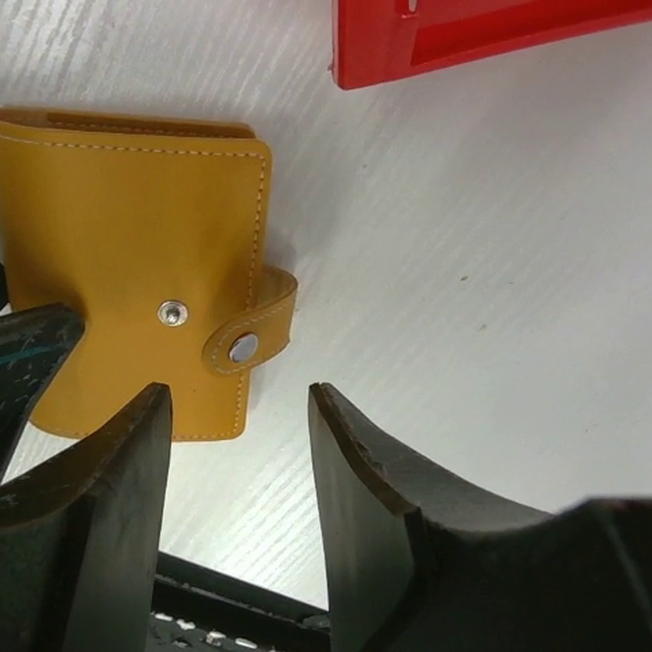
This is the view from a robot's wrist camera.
Suppose a camera move to centre the card holder at <129, 193> is too small. Which side of centre will the card holder at <129, 193> still be on, left or right?
Left.
If you faced the camera, which of your ears, right or left, would be nearer to the card holder at <129, 193>?
Right.
